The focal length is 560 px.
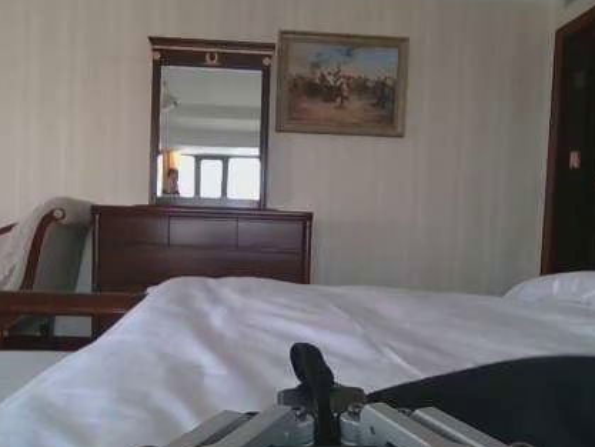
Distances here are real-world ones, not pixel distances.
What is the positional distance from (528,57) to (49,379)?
12.465 ft

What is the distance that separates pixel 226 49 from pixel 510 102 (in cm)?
182.6

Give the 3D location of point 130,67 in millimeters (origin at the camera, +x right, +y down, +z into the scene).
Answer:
(-1007, -933, 3447)

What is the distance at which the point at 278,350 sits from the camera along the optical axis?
26.45 inches

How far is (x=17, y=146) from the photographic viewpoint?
3.366 m

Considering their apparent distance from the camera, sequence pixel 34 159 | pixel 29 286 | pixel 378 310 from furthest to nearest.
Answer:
1. pixel 34 159
2. pixel 29 286
3. pixel 378 310

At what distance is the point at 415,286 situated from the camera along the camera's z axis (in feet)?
11.825

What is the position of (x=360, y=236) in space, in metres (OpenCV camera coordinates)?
(0.397, 0.086, 3.575)

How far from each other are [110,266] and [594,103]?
304.6 cm

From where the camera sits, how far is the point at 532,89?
3.711 metres

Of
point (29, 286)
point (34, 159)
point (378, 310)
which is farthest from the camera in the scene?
point (34, 159)

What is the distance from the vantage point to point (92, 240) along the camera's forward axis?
2.974m

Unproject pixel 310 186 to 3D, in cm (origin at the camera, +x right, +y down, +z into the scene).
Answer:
(8.0, -22.6, 355.0)

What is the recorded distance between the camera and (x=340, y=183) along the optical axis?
3569 mm

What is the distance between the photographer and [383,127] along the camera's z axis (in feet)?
11.801

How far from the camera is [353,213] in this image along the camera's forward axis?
3.574m

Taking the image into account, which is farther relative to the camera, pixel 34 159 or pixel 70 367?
pixel 34 159

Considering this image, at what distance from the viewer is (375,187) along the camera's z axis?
3.592m

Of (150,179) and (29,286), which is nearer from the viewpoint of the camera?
(29,286)

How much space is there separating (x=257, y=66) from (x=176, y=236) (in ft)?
3.912

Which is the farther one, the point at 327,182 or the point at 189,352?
the point at 327,182

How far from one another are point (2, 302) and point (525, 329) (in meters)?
1.270

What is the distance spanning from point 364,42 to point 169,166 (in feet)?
4.697
